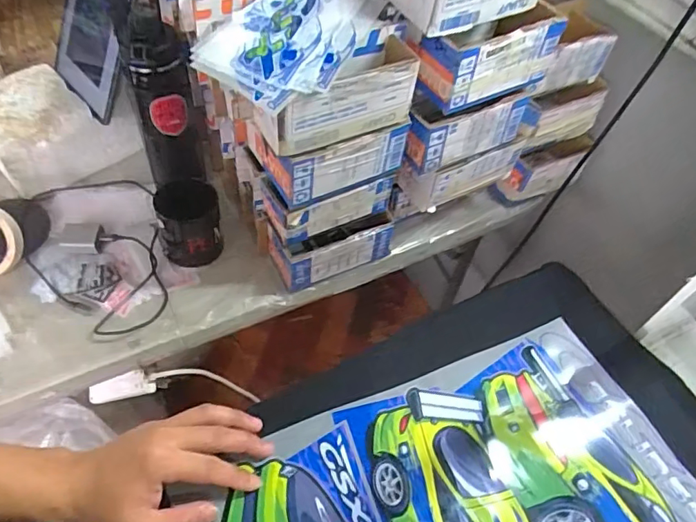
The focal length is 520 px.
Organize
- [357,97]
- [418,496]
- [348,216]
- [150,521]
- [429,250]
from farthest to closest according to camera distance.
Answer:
[429,250], [348,216], [357,97], [418,496], [150,521]

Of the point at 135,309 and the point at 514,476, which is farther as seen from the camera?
the point at 135,309

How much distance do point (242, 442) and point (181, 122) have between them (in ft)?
1.444

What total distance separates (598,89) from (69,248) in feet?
2.617

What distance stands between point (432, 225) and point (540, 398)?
35.5 cm

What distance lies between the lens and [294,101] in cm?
46.3

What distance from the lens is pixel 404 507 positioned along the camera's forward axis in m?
0.438

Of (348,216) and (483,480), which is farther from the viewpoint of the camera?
(348,216)

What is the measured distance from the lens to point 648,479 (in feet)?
1.525

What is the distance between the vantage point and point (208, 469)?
420 mm

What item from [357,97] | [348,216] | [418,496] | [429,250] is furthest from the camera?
[429,250]

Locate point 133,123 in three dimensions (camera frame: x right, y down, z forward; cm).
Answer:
(-33.4, -21.3, 81.2)

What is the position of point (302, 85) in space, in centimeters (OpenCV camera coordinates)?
(-4.0, -15.5, 46.0)

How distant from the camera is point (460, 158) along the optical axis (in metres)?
0.656

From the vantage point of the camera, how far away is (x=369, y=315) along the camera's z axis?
1520 millimetres

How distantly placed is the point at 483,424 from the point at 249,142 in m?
0.405

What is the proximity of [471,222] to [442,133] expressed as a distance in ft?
0.802

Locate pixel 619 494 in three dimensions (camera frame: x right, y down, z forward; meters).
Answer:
(0.239, 0.205, 0.459)

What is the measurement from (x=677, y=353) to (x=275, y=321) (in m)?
1.043

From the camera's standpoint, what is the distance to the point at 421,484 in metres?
0.453

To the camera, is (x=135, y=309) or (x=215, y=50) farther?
(x=135, y=309)

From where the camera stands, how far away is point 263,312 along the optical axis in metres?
0.711

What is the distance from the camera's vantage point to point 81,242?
723 mm
